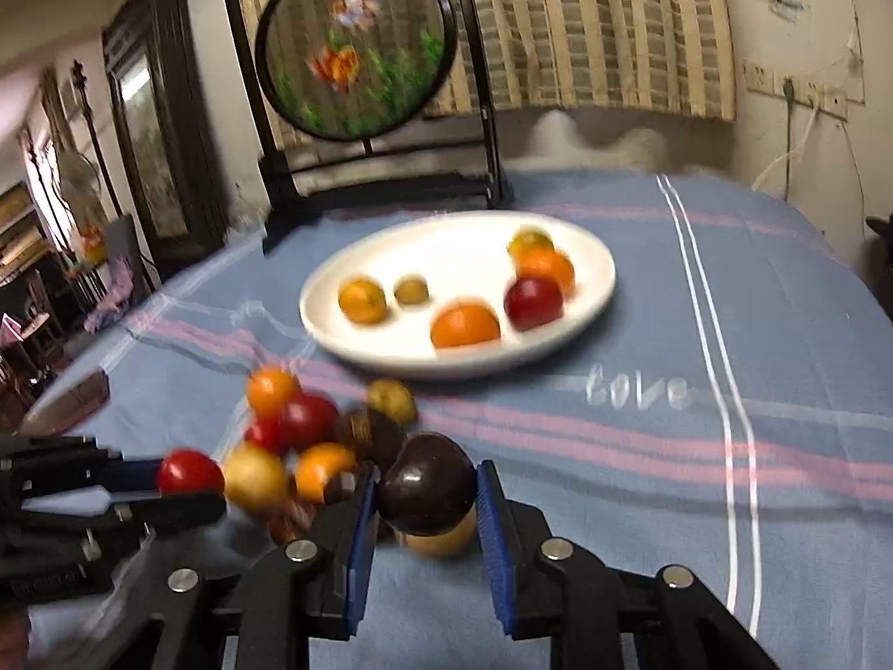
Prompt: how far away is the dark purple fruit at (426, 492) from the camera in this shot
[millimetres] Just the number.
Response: 102

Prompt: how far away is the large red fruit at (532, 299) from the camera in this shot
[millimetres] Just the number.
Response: 250

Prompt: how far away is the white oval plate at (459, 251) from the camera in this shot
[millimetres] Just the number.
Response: 393

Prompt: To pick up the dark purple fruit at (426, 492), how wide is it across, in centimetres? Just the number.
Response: 2.5

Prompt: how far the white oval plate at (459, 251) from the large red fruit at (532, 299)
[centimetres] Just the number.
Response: 16.5

